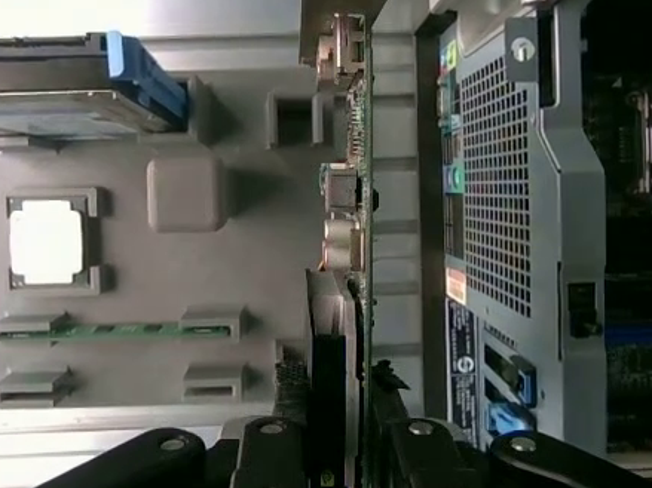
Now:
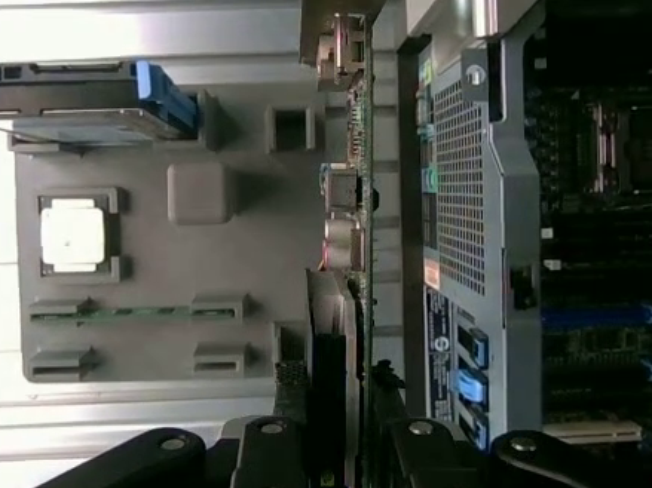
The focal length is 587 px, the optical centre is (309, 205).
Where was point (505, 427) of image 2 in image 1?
hidden
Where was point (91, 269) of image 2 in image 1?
[67, 280]
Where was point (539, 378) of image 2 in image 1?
[604, 422]
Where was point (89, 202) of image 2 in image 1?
[65, 204]
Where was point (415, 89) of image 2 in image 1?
[436, 76]
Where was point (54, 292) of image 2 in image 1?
[25, 307]
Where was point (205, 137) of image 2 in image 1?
[197, 129]
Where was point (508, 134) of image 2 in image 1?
[562, 122]
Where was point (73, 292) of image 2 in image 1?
[47, 307]
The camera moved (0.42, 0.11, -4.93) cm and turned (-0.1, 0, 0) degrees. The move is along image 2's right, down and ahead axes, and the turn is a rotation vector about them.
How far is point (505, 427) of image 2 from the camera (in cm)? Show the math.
In image 1: hidden, so can't triangulate
Depth ≈ 26.1 cm
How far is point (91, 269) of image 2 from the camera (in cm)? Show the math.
In image 1: (67, 280)
Lens distortion: small
With the camera's turn undone = (67, 280) rotated by (0.1, 0, 0) degrees = (67, 279)
Parallax in x = 67 − 91 = -24 px
Pixels from centre = 67 − 309 = -242 px
Depth = (focal length × move right − pixels from centre × move ahead) ÷ parallax = (587 × 0.42 − (-242) × (-4.93)) ÷ (-24) = (246.54 − 1193.06) ÷ (-24) = -946.52 ÷ (-24) = 39.4 cm
